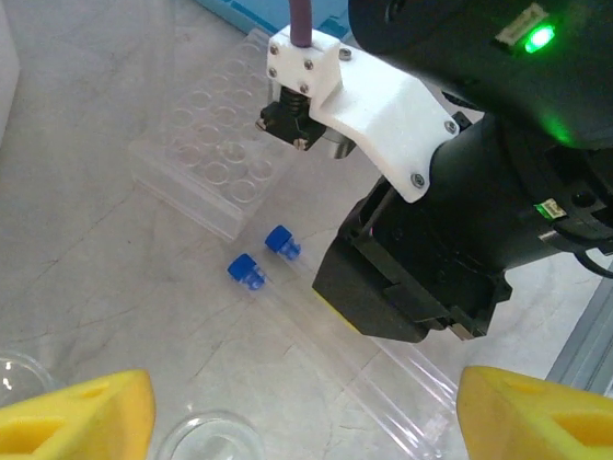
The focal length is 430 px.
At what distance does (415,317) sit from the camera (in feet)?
0.552

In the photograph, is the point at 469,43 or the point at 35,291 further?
the point at 35,291

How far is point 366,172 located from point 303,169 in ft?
0.158

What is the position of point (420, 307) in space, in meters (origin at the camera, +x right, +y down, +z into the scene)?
(0.042, 0.029, 0.160)

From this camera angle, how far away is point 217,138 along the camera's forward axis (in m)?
0.258

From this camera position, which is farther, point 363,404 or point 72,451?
point 363,404

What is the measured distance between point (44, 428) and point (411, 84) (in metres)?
0.167

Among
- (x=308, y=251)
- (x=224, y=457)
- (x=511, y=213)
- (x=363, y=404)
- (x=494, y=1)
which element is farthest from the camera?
(x=308, y=251)

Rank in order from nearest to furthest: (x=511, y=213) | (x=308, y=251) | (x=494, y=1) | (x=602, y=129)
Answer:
1. (x=494, y=1)
2. (x=602, y=129)
3. (x=511, y=213)
4. (x=308, y=251)

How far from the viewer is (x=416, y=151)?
0.165 metres

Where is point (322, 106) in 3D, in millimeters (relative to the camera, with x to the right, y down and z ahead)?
(6, -45, 158)

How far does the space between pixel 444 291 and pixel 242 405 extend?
0.434 ft

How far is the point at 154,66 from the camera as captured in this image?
12.05 inches

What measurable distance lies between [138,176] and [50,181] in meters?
0.050

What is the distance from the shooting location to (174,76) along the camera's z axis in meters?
0.307

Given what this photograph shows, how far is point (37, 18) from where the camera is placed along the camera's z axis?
0.973ft

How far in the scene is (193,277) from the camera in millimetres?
249

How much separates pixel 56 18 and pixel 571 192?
13.42 inches

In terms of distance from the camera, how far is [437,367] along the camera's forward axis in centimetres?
26.7

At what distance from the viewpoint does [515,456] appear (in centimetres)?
7.0

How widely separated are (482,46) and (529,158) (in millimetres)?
73

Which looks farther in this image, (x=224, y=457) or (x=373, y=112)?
(x=224, y=457)

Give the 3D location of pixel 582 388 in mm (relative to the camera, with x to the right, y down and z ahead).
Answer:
(186, 107, 289)
